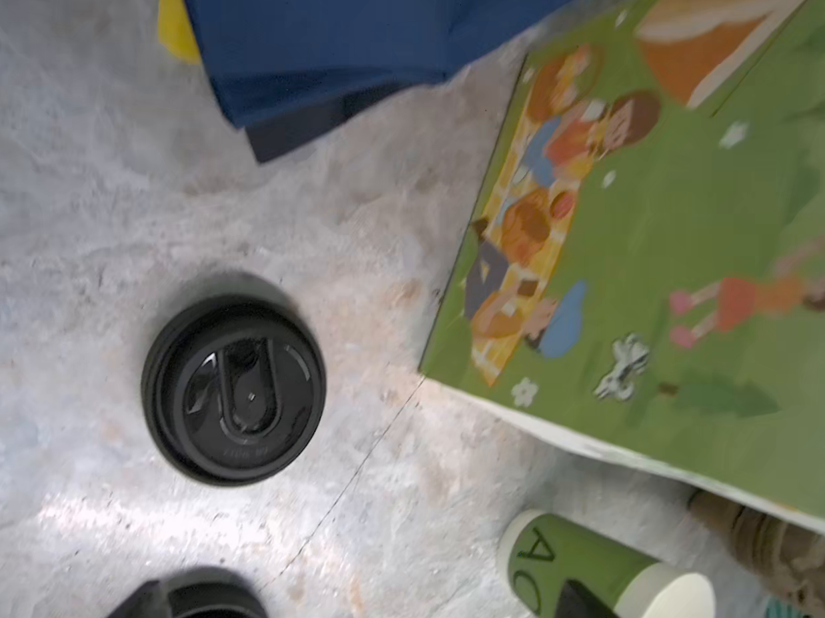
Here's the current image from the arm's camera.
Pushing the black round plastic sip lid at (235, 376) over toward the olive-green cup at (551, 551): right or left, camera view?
Right.
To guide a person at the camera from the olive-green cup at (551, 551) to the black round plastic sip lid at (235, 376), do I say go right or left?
Left.
